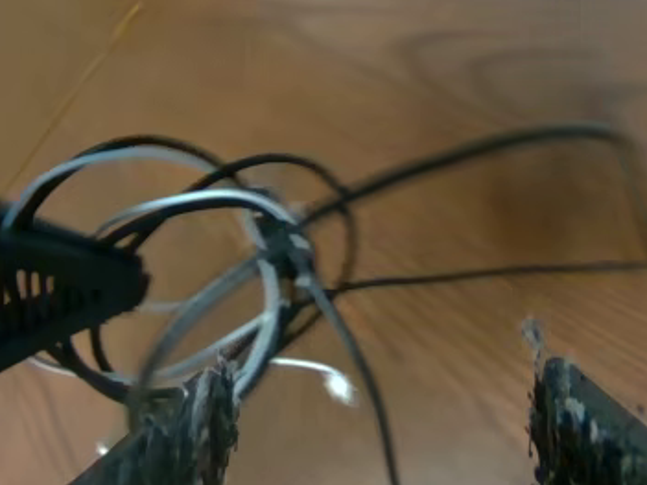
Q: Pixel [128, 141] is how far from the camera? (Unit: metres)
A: 0.776
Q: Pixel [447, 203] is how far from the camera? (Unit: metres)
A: 0.477
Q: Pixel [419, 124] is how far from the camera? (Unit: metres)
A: 0.525
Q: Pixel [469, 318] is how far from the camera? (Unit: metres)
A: 0.430
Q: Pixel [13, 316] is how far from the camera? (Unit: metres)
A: 0.221
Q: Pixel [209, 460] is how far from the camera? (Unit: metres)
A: 0.094
